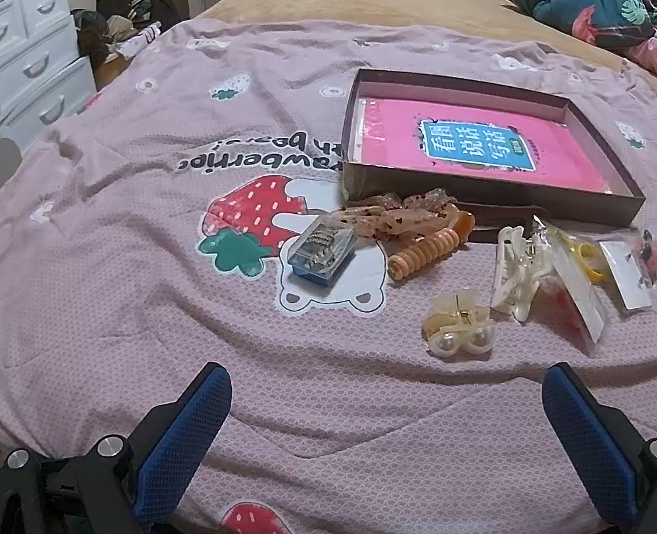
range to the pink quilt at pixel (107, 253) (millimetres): 288
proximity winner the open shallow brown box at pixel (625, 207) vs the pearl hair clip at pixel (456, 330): pearl hair clip
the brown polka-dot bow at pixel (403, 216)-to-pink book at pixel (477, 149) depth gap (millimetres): 107
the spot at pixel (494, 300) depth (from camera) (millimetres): 245
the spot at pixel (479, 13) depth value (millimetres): 954
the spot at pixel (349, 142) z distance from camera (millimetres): 342
